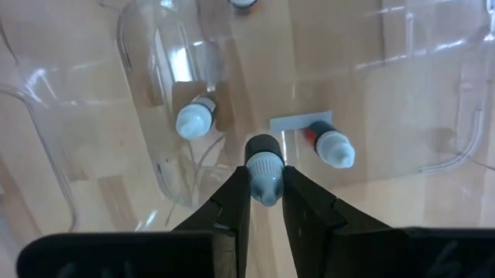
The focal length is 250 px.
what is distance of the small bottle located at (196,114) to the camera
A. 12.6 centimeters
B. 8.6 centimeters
A
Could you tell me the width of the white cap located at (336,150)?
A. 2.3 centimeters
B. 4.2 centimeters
A
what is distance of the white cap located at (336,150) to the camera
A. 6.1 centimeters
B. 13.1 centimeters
B
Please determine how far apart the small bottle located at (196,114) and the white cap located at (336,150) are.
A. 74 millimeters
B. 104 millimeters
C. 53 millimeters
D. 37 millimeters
A
